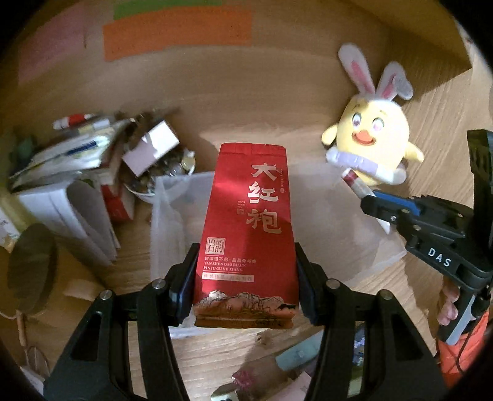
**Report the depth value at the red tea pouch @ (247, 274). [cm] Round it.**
approx. 9 cm

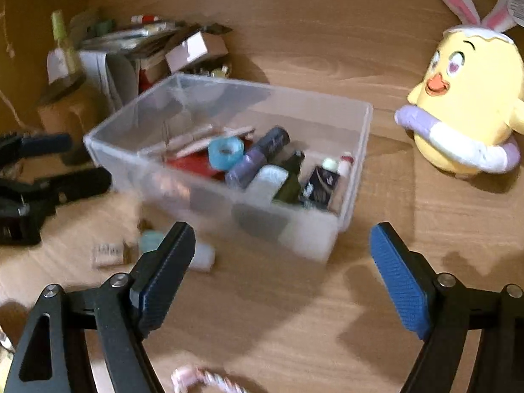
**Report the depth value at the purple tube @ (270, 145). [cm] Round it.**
approx. 28 cm

